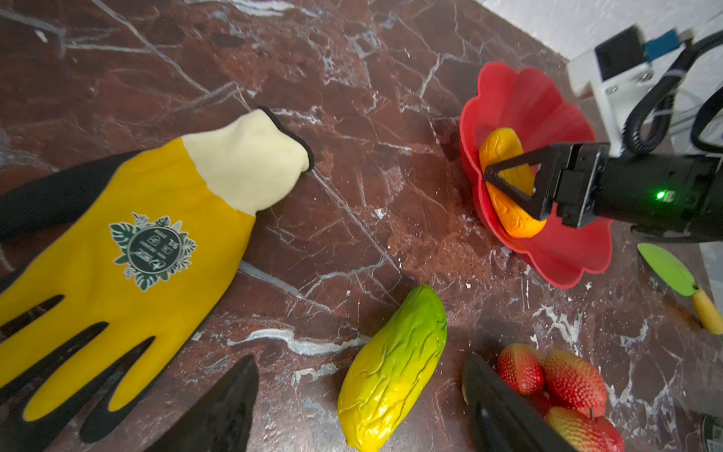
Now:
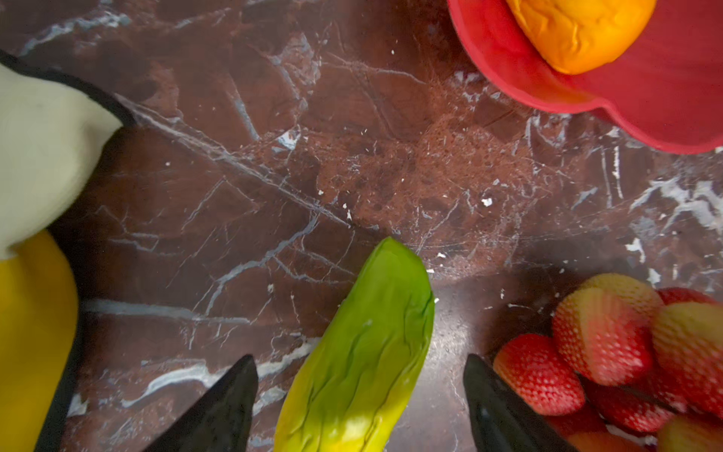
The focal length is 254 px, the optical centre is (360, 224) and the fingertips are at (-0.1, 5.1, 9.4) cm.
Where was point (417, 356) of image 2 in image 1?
[439, 350]
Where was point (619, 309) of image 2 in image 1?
[531, 355]
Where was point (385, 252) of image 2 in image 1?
[426, 290]
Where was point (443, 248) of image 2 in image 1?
[444, 303]
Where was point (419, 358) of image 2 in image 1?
[440, 352]
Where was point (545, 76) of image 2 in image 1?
[501, 232]
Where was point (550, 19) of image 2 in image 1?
[508, 209]
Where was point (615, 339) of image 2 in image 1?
[529, 365]
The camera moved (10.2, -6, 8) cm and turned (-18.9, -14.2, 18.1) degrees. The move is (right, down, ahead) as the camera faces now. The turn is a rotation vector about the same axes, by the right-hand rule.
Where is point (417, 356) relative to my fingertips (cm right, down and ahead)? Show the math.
Same point in image 1: (439, 350)
Lens distortion: small
Without the rotation = (439, 350) rotated by (18.9, 14.2, -18.1) degrees = (529, 227)
Shift in y = 227 - 356 = -129 px
Pixels from centre = 227 - 224 = 3 px
Depth = (focal length * move down - pixels from centre * move ahead) / shift = (254 * (-6) - 3 * 8) / (-129) = (-1524 - 24) / (-129) = -1548 / (-129) = 12.0 cm
Right of the camera: about 2.7 cm
Down from the camera: about 5.8 cm
From the fingertips = (right, down, depth) - fingertips = (2.7, 5.8, 12.0) - (-0.1, 5.1, 9.4) = (2.8, 0.7, 2.6) cm
Would closing now pinch that exact spot? no
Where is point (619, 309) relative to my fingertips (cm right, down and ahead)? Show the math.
Same point in image 1: (531, 355)
Lens distortion: small, but non-square pixels can throw off triangulation
Estimated depth: about 11.5 cm
Right of the camera: about 11.7 cm
Down from the camera: about 3.6 cm
From the fingertips = (right, down, depth) - fingertips = (11.7, 3.6, 11.5) - (-0.1, 5.1, 9.4) = (11.8, -1.5, 2.1) cm
Would closing now pinch that exact spot? no
